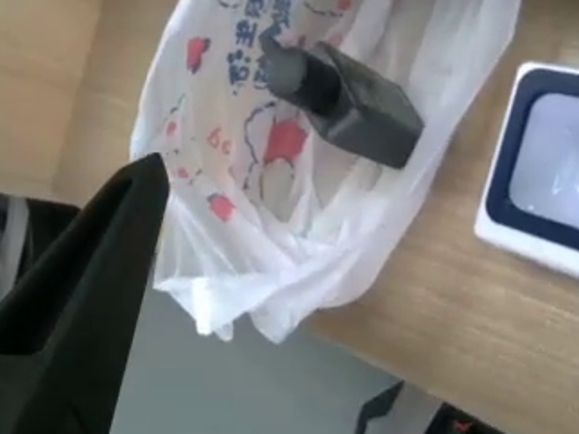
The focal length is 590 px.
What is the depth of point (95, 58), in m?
0.646
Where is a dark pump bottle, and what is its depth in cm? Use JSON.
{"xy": [357, 106], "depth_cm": 35.6}
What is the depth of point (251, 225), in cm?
44.7
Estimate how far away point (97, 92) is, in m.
0.632
